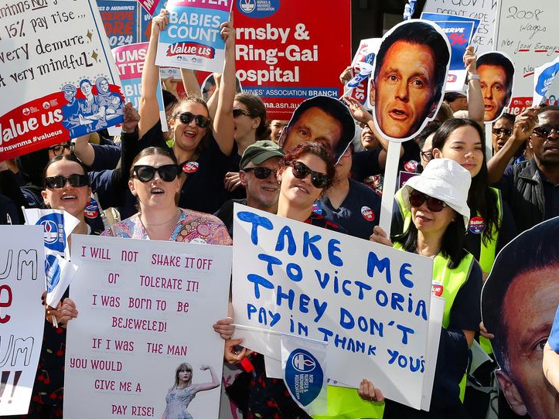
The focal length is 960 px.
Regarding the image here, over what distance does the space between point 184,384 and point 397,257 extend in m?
1.12

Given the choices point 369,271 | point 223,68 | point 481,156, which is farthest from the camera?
point 223,68

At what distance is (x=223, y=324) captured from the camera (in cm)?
419

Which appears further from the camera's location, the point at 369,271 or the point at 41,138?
the point at 41,138

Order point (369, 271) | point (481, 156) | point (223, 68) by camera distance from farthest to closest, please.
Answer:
point (223, 68) > point (481, 156) > point (369, 271)

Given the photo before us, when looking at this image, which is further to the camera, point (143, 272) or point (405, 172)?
point (405, 172)

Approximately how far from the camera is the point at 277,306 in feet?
13.5

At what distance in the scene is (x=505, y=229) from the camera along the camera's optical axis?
16.7ft

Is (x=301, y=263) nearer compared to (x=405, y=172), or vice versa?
(x=301, y=263)

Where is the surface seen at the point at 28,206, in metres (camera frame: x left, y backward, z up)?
(1.38, -5.22, 0.02)

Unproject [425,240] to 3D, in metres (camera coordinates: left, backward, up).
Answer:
(-0.65, -4.27, -0.14)

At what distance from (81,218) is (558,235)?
2327 mm

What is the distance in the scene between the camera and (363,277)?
13.2 feet

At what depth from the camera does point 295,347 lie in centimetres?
406

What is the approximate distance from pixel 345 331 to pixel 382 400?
1.06 feet

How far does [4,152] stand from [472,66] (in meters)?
2.77

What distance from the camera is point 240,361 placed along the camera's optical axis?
14.1ft

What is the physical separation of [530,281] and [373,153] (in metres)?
2.56

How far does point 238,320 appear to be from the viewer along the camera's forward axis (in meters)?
4.22

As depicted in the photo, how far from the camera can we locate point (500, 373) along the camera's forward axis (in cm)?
402

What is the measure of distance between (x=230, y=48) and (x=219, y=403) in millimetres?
2738

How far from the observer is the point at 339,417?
4053 millimetres

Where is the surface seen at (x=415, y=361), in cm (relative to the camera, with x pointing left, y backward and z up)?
(-55, -391, -62)
